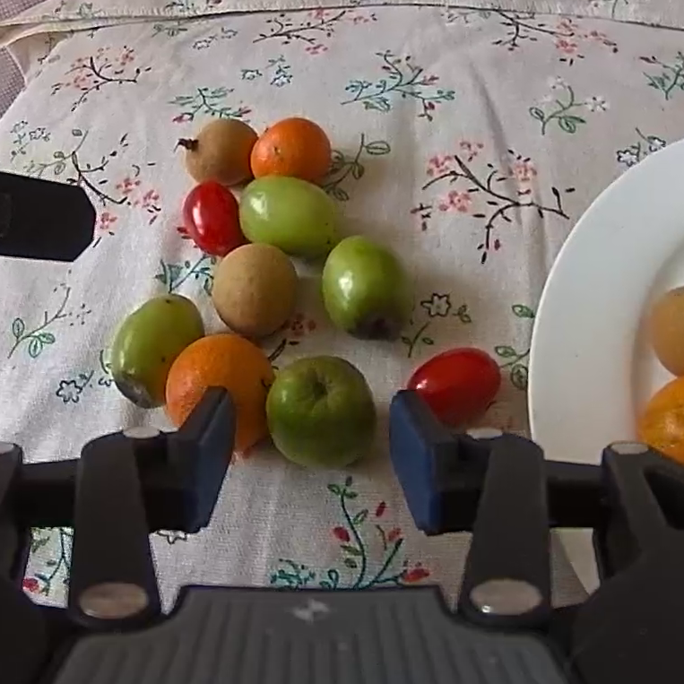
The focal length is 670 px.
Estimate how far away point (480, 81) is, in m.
0.279
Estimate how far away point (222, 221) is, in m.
0.236
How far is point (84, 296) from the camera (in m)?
0.244
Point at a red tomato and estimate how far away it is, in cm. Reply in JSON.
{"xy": [459, 382], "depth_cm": 17.7}
